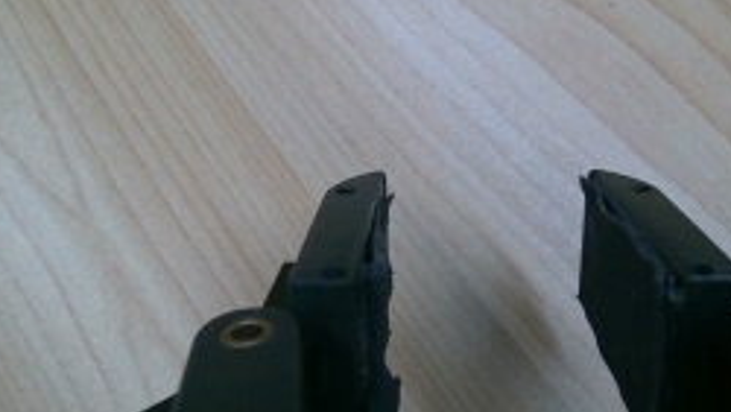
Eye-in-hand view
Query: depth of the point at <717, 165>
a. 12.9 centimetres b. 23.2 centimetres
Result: a.
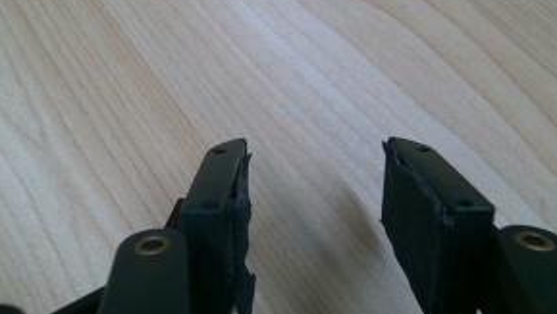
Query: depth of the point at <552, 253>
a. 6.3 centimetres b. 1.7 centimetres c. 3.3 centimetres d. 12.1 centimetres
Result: a.
